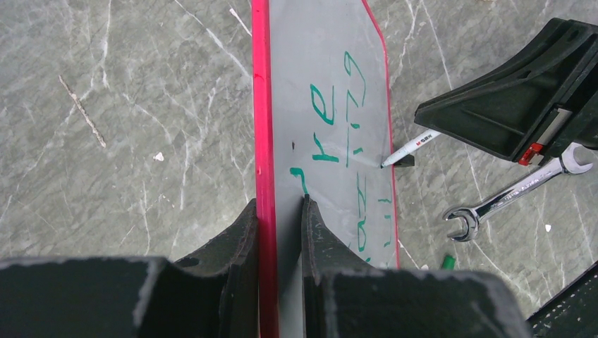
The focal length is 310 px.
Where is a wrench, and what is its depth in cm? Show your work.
Position in the image: (474, 215)
Endpoints: (461, 224), (576, 161)
Size in pixels = √((576 - 461)² + (224 - 161)²) = 131 px
Real size ≈ 17.6 cm
Distance from the camera = focal length × real size / size in pixels = 310 × 17.6 / 131 = 41.6 cm
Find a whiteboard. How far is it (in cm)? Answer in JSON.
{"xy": [331, 100], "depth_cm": 18.8}
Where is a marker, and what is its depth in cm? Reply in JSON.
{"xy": [412, 146], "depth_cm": 28.6}
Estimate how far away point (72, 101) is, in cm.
36.6
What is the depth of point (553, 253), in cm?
39.1
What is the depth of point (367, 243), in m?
0.24
